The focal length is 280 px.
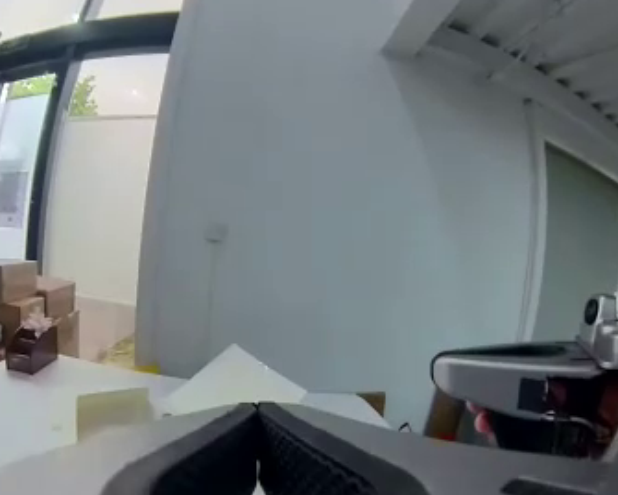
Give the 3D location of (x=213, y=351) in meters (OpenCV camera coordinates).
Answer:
(-0.468, 0.522, 1.266)

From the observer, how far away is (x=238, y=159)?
1.32 meters

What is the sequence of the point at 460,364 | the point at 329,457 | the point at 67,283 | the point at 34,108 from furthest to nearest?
the point at 34,108
the point at 67,283
the point at 460,364
the point at 329,457

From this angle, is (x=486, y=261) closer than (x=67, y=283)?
No

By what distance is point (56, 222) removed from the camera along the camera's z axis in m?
1.43

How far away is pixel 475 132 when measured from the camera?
1.57m

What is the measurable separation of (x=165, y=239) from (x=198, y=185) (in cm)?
31.3

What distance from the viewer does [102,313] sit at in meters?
1.49

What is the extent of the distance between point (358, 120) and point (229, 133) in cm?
67.2

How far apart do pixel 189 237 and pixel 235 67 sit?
3.105ft

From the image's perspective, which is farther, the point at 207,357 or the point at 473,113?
the point at 473,113

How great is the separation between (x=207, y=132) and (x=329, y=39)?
0.89 m

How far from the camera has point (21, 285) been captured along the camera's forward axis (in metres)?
0.84

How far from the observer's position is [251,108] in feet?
4.38

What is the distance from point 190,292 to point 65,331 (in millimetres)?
791

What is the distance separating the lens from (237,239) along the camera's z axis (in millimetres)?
1305

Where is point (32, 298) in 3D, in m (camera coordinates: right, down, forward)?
(-1.286, 0.222, 0.902)

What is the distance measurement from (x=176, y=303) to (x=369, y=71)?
163.4 cm

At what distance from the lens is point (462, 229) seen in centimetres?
152.3

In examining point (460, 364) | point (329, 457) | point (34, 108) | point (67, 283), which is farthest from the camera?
point (34, 108)

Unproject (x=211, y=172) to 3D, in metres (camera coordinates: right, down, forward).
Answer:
(-0.470, -0.376, 1.291)

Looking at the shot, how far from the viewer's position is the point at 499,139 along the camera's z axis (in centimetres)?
160.1

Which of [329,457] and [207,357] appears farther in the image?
[207,357]
